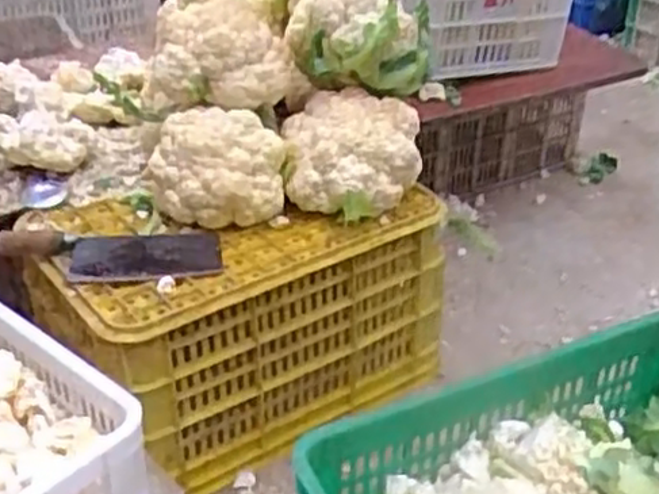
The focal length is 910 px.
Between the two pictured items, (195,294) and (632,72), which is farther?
(632,72)

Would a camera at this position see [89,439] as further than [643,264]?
No

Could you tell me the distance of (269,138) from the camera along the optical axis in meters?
1.178

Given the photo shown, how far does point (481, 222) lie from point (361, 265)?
0.631 meters

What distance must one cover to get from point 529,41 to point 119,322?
1.008m

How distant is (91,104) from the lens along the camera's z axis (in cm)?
139.8

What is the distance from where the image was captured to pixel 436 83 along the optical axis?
1588 millimetres

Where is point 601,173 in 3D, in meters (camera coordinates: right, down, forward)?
(0.582, -0.156, 1.955)

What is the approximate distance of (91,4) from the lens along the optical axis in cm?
203.9

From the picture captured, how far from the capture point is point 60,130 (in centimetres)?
128.4

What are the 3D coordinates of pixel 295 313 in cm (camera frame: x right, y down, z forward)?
(-4.2, 8.4, 114.5)

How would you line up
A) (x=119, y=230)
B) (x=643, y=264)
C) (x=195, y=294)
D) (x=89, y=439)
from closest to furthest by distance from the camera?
1. (x=89, y=439)
2. (x=195, y=294)
3. (x=119, y=230)
4. (x=643, y=264)

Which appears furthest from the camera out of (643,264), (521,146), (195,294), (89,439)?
(521,146)

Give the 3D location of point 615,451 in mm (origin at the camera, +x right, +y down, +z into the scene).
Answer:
(300, 215, 951)

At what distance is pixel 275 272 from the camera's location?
1116mm

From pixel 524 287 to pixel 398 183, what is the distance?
1.646 feet

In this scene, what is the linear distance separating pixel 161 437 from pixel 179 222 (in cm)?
27.7

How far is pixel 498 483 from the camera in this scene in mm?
909

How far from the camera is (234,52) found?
3.873ft

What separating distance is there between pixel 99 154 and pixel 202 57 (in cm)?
25.1

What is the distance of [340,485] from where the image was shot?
93.9 centimetres

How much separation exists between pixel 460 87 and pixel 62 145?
70.0 cm

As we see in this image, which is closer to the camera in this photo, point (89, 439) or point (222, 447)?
point (89, 439)
